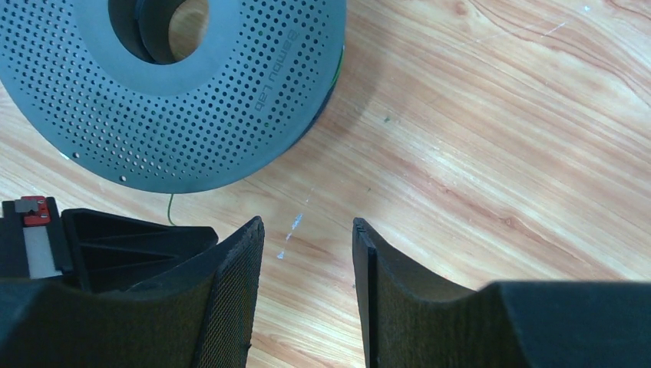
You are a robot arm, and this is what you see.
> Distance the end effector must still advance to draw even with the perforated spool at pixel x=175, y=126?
Looking down the gripper's axis, the fingertips are behind the perforated spool at pixel x=175, y=126 by 0.061 meters.
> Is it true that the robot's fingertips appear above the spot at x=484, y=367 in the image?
Yes.
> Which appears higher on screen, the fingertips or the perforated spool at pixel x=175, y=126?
The perforated spool at pixel x=175, y=126 is higher in the picture.
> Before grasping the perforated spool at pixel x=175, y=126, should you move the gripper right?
No.
